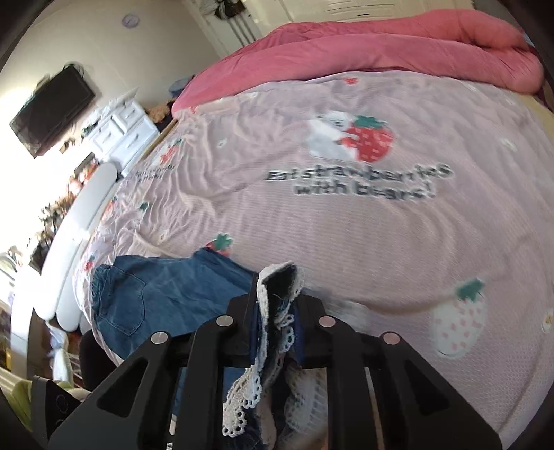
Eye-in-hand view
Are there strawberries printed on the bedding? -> Yes, there are.
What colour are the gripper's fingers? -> The gripper's fingers are black.
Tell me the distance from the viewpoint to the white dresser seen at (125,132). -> Somewhere near 1230 mm.
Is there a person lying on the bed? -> No, nobody is lying on the bed.
